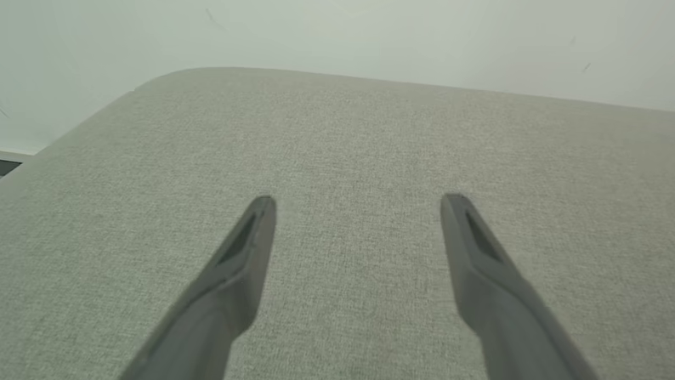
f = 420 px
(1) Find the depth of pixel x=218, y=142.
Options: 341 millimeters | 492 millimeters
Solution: 341 millimeters
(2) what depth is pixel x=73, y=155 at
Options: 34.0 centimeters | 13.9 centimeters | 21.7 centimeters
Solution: 34.0 centimeters
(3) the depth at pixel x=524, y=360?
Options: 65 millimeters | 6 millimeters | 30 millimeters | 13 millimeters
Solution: 65 millimeters
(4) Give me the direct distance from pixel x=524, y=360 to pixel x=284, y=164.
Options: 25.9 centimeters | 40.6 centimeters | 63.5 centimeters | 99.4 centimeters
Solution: 25.9 centimeters
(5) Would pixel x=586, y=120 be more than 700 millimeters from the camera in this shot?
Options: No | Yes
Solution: No
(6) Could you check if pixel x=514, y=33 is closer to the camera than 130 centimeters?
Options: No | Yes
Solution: Yes
